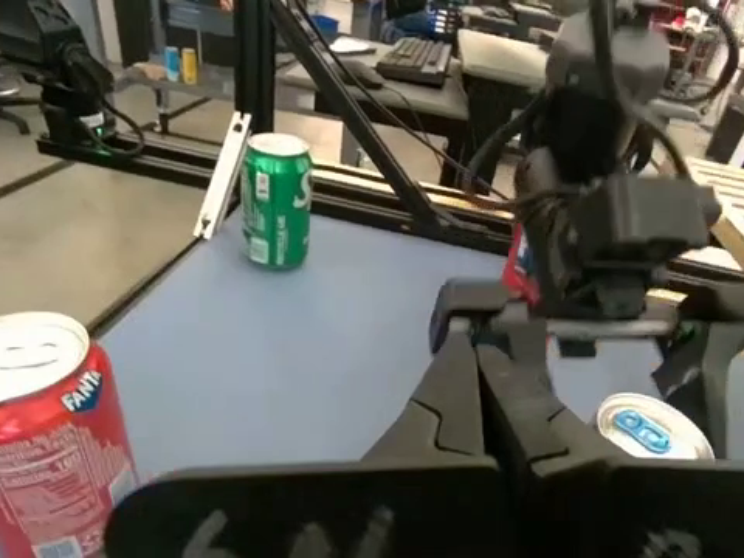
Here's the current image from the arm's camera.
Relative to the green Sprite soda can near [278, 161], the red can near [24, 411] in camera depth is closer.
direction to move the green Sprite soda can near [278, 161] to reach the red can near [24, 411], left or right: left
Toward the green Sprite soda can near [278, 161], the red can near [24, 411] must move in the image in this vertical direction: up.
